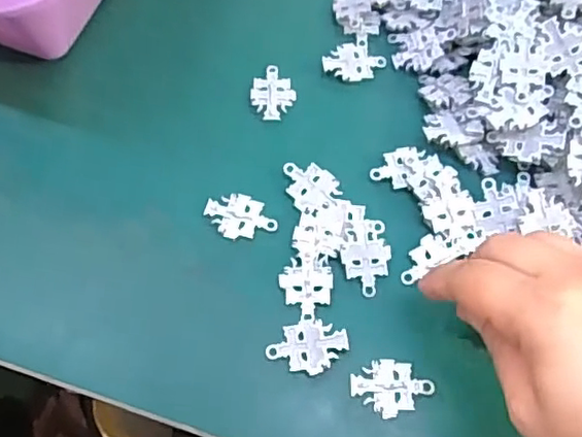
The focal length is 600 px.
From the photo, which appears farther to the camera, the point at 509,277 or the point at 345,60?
the point at 345,60

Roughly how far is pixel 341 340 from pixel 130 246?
11.8 centimetres

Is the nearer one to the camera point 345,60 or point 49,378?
point 49,378

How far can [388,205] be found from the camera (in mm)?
324

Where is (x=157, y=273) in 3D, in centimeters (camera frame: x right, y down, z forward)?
(-6.8, 2.8, 30.6)

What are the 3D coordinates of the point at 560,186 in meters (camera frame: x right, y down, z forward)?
(0.143, -0.017, 0.326)

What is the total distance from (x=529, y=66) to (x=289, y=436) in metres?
0.227

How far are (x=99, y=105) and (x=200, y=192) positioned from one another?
8.4 cm

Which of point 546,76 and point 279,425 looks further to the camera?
point 546,76

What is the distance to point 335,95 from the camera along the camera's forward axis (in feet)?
1.170

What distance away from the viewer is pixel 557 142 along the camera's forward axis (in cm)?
31.8

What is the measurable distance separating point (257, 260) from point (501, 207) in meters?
0.129

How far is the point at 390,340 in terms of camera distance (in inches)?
11.64

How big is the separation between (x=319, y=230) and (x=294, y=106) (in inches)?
3.24

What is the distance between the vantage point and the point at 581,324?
0.674 feet

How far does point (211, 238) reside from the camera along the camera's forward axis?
0.314m

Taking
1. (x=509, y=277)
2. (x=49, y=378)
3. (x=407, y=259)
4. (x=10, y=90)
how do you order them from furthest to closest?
1. (x=10, y=90)
2. (x=407, y=259)
3. (x=49, y=378)
4. (x=509, y=277)

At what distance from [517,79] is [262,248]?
0.162 metres

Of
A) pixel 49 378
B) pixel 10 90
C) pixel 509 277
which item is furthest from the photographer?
pixel 10 90

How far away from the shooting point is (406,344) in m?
0.295

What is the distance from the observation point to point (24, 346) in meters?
0.283

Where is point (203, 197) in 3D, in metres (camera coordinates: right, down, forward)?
(-0.047, -0.011, 0.324)

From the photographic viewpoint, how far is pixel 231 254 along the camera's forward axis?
31.2 cm
